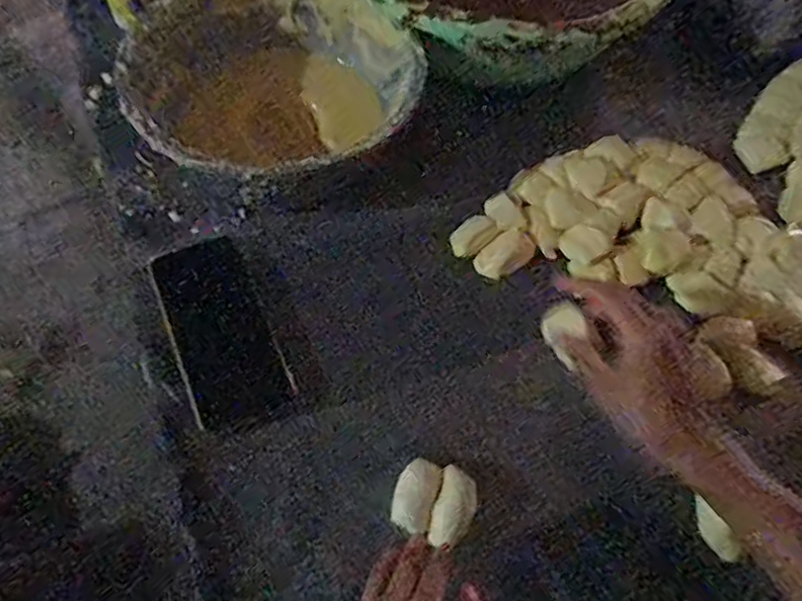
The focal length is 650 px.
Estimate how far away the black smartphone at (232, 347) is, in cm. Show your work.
Edges: (191, 244), (254, 425)
Real size parallel to the image plane ~ 16.4 cm
Apparent size = sqrt((254 - 191)**2 + (425 - 244)**2) = 192 px
Depth = focal length * real size / apparent size = 650 * 16.4 / 192 = 55.5 cm
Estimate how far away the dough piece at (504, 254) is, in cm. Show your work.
Edges: (478, 273), (529, 237)
Real size parallel to the image plane ~ 5.8 cm
Apparent size = sqrt((529 - 478)**2 + (273 - 237)**2) = 62 px
Depth = focal length * real size / apparent size = 650 * 5.8 / 62 = 60.8 cm
